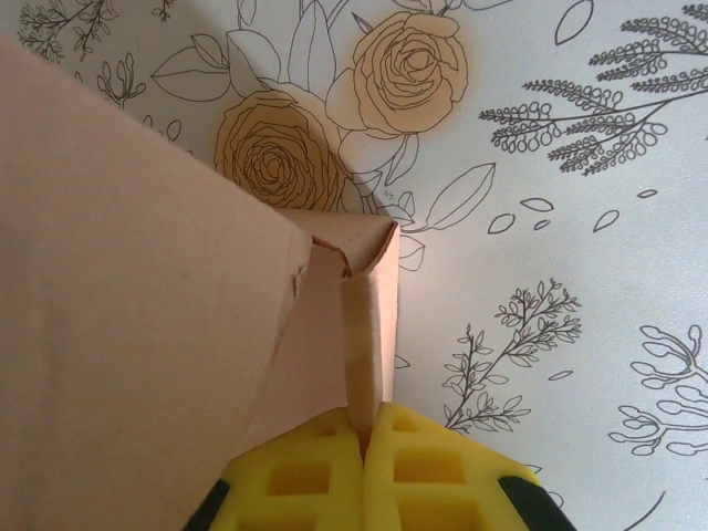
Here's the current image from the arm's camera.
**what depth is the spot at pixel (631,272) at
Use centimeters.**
~9.3cm

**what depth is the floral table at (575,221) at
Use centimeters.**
~9.4cm

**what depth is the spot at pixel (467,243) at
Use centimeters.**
~10.4cm

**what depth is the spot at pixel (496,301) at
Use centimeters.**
~10.5cm

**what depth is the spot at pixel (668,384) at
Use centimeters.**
~9.7cm

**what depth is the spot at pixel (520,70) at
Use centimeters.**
~8.9cm

